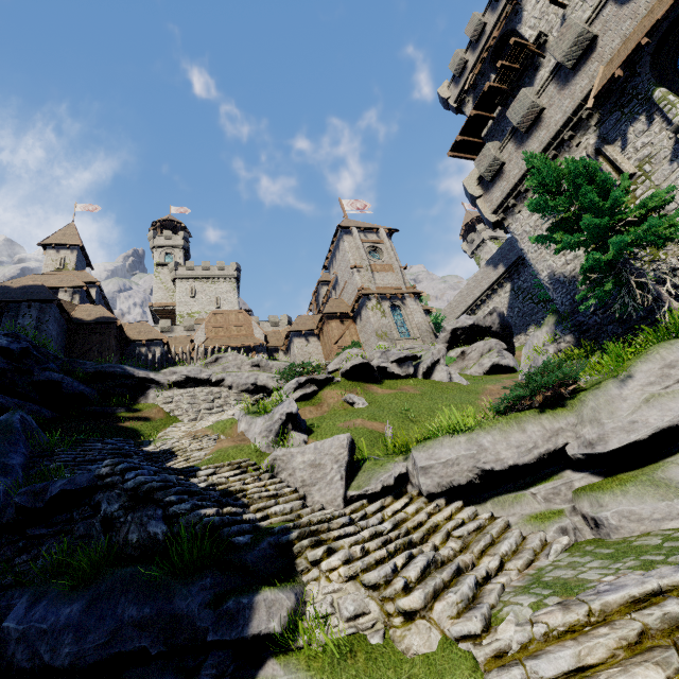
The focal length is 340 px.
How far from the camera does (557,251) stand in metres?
14.7

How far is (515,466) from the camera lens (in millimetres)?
7199

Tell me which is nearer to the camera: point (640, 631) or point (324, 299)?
point (640, 631)

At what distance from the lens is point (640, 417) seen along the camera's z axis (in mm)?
6434

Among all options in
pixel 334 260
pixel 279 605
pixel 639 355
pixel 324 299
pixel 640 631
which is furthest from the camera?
pixel 324 299

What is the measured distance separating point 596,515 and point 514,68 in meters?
30.1

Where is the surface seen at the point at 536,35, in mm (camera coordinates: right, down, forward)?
(13432, -20746, 23172)

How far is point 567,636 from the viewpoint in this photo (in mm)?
3711

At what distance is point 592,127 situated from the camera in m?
15.8

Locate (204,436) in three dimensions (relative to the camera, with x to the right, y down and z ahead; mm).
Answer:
(-5080, 3646, 12750)

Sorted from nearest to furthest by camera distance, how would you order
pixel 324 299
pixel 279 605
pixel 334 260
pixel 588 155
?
pixel 279 605 → pixel 588 155 → pixel 334 260 → pixel 324 299

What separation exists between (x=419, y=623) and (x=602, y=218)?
43.8 ft

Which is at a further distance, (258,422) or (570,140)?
(570,140)

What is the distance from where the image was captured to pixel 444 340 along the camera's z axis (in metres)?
27.5

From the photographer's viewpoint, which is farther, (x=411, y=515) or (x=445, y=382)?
(x=445, y=382)

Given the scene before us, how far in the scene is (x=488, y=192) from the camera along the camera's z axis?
21.2 meters

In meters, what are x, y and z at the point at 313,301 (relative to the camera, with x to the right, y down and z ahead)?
(-3.43, -4.96, 44.75)

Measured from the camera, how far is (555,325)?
59.9 ft

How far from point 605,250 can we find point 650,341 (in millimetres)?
7186

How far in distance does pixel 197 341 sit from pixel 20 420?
2112 cm

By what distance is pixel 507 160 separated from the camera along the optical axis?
19.8 meters

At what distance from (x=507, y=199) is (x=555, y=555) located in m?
19.7

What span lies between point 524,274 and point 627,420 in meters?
32.3
